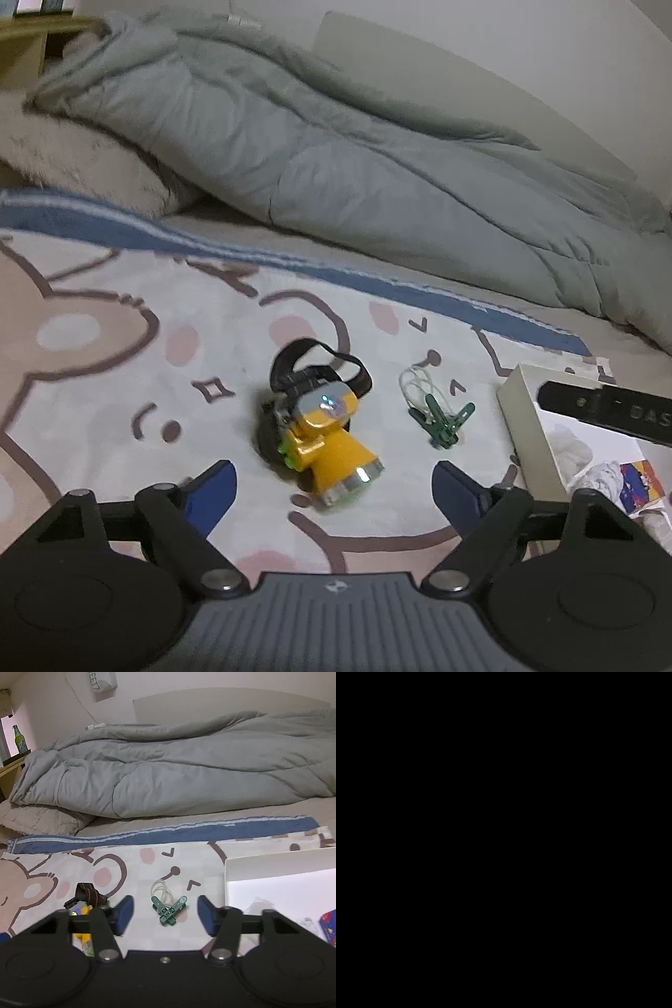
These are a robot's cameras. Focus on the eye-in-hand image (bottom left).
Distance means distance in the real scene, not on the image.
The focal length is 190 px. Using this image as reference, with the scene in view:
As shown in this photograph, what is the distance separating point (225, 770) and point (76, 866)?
1.508 feet

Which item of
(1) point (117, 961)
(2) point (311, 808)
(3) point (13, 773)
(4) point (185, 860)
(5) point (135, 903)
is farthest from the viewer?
(3) point (13, 773)

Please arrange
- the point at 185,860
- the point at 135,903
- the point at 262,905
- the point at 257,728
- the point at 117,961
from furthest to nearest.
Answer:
the point at 257,728 → the point at 185,860 → the point at 135,903 → the point at 262,905 → the point at 117,961

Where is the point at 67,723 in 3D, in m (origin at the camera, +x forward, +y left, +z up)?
(0.887, 0.598, 0.714)

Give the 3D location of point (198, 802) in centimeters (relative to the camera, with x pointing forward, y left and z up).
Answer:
(50.8, -8.2, 10.2)

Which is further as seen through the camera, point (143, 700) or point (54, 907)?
point (143, 700)

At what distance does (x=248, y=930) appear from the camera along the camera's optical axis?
0.08m

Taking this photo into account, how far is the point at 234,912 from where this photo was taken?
86 millimetres

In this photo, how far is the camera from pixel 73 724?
0.90 m

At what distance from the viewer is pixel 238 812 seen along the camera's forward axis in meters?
0.48

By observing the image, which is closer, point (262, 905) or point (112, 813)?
point (262, 905)

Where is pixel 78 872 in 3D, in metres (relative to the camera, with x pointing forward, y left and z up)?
(0.398, 0.203, -0.070)

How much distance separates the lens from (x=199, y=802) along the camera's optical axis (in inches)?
20.01

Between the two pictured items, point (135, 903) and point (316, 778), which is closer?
point (135, 903)

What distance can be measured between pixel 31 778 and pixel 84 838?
0.923ft

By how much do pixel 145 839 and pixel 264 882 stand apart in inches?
10.32

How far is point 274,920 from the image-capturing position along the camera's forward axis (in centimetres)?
7.5

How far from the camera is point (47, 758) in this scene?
53.7 centimetres

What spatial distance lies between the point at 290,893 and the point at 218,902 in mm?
123

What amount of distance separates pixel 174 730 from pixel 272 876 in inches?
26.13

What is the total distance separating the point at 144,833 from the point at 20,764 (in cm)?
83.0

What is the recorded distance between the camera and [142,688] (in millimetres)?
765

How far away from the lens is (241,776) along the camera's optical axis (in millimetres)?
490
